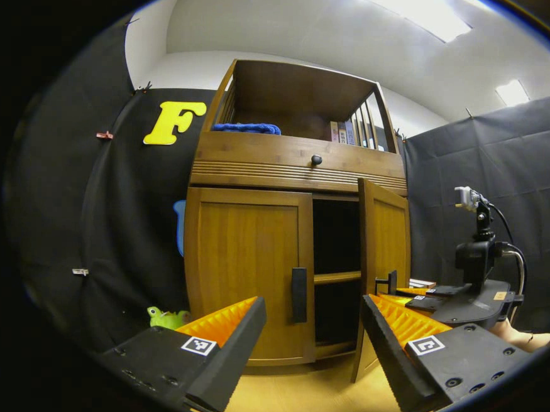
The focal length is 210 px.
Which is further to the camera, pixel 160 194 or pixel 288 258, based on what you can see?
pixel 160 194

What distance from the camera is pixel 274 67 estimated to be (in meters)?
0.617

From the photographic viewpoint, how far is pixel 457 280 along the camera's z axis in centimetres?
72.1

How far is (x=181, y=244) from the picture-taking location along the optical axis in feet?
2.590

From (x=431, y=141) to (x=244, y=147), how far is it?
1387 mm

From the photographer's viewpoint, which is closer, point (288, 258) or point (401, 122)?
point (288, 258)

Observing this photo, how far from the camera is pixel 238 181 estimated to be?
41.8 centimetres

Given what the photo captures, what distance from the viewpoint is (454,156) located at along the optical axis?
0.869 meters

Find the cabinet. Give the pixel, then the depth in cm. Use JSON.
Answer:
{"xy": [295, 164], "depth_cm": 44.6}

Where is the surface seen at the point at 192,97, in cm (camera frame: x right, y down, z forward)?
(-50.3, -68.7, 92.4)

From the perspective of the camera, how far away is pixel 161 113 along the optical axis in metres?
0.857

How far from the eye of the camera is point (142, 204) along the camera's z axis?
2.517 feet

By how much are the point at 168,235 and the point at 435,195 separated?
154.3 centimetres

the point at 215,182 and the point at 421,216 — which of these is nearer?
the point at 215,182

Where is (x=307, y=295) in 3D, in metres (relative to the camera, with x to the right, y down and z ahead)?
(0.061, 0.219, 0.389)

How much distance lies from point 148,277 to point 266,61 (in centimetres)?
111.9

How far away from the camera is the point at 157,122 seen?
33.11 inches

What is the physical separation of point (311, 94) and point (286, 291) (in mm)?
858
